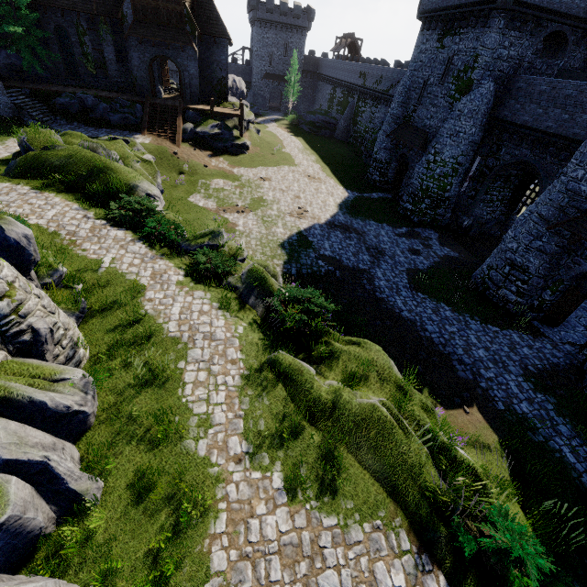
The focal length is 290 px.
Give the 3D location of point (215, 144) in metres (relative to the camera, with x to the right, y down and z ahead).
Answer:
(-7.88, -15.15, 29.83)

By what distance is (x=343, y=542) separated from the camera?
601cm

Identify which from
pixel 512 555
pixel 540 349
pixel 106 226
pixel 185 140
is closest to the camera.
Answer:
pixel 512 555

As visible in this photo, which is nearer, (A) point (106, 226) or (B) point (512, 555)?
(B) point (512, 555)

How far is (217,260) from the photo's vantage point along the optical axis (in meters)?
12.2

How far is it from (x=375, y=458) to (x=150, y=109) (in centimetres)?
3470

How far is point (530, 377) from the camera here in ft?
44.0

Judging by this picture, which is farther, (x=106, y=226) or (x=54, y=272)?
(x=106, y=226)

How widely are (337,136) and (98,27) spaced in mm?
33131

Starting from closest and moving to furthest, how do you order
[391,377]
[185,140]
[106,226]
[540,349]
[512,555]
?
[512,555], [391,377], [106,226], [540,349], [185,140]

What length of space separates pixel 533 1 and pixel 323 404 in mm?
27040

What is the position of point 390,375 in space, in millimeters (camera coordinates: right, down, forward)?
(2965, 2515, 8992)

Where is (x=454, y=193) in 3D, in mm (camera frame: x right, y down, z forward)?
(13600, -8408, 24797)

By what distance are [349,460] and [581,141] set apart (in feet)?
71.8

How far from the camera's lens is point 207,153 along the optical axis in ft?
94.8

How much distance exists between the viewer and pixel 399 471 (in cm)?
695

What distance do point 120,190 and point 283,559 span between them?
16.2 metres

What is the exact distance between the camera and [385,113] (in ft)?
122

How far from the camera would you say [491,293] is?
1794 centimetres

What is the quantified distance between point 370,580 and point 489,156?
27.6m

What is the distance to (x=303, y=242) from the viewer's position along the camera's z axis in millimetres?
19438

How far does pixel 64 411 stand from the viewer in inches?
239

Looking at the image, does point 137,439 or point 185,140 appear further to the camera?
point 185,140
